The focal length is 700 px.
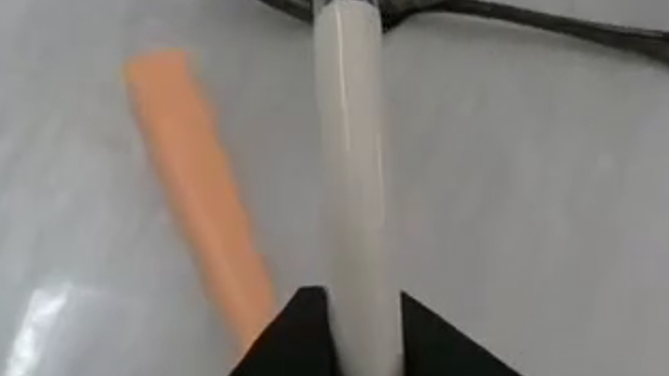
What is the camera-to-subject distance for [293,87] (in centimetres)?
22.3

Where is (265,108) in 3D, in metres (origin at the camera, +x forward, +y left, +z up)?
(0.219, 0.022, 0.025)

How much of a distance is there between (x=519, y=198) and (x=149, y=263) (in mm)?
120

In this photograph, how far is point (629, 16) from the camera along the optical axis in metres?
0.261

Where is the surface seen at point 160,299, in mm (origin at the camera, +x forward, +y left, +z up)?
(197, 50, -32)

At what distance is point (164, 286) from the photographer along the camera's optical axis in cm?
19.8

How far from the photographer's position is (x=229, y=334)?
0.649ft

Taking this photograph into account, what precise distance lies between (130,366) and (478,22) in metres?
0.162

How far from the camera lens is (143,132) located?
20.4 centimetres

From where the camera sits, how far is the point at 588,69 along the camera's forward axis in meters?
0.252

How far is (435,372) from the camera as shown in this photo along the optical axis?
76 millimetres

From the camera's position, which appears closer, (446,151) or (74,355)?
(74,355)

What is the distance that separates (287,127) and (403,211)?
0.045 m

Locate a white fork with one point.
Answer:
(351, 129)

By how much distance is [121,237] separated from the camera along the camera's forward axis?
7.84 inches

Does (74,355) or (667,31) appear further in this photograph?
(667,31)

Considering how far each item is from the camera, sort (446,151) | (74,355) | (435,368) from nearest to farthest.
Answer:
(435,368)
(74,355)
(446,151)

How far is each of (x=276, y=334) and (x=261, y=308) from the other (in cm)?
10.8
